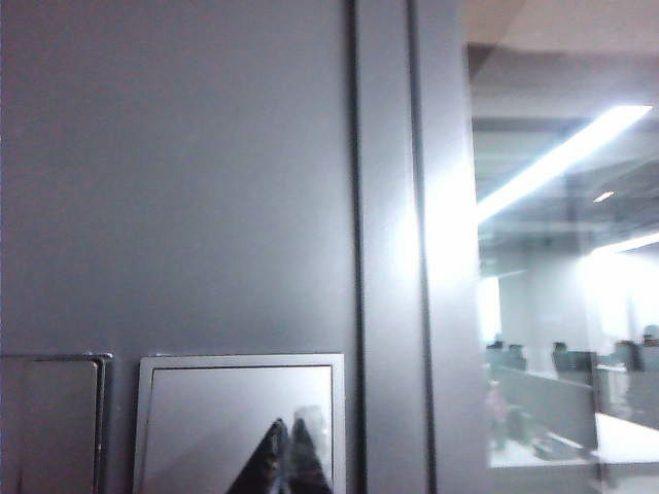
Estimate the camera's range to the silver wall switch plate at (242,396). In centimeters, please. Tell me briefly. It's roughly 19.3 cm from the lens.
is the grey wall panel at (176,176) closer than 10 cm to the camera No.
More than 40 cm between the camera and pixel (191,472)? No.
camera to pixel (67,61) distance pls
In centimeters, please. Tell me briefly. 22.2 cm from the camera.
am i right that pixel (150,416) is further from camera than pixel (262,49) No.
